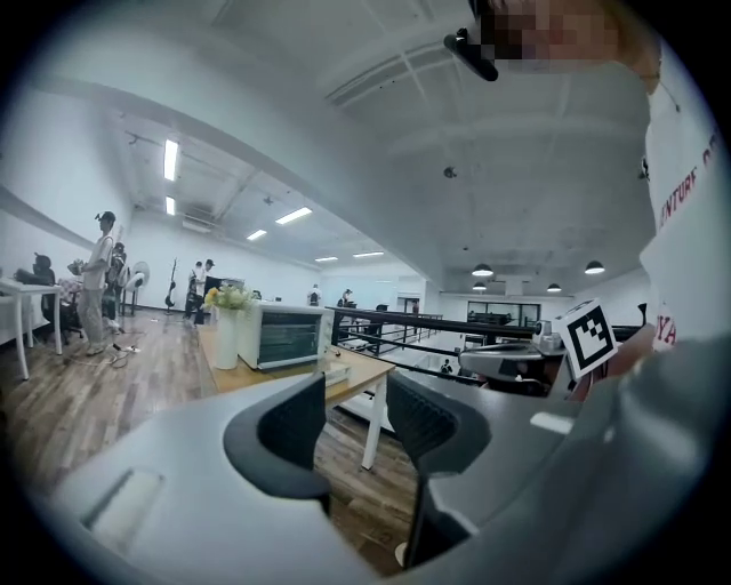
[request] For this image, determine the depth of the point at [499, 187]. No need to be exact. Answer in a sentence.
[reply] The camera is separated from the point at [499, 187] by 2.5 m.
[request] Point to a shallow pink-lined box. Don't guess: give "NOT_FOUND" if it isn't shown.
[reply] NOT_FOUND
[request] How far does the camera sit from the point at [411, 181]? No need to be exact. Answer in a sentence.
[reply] Looking through the camera, the point at [411, 181] is about 2.9 m away.
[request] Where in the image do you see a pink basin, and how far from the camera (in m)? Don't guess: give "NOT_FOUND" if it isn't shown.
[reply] NOT_FOUND
